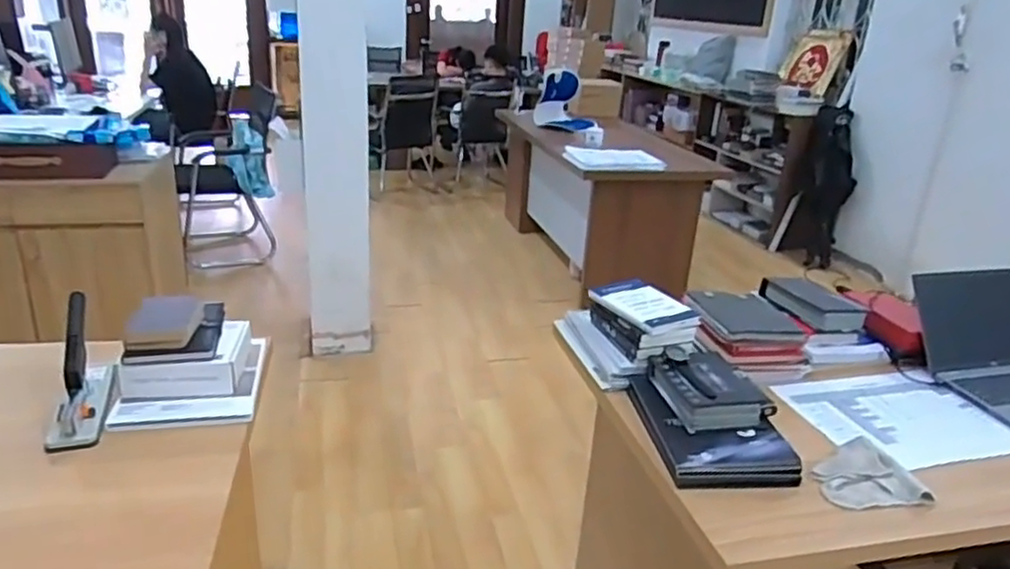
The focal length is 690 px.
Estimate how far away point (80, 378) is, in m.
1.139
